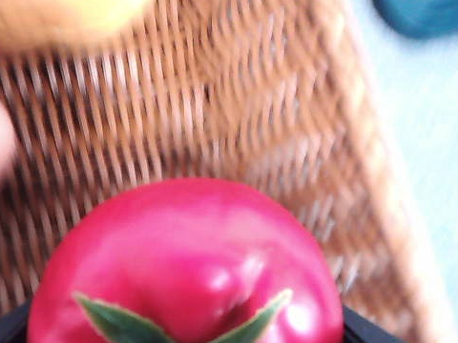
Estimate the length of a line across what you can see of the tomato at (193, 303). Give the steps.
True size ~ 7.2 cm
Edge pixels: (32, 303), (341, 303)
Size in the image = 341 - 32 = 309 px
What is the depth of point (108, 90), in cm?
17.1
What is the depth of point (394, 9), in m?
0.211
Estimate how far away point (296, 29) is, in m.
0.141
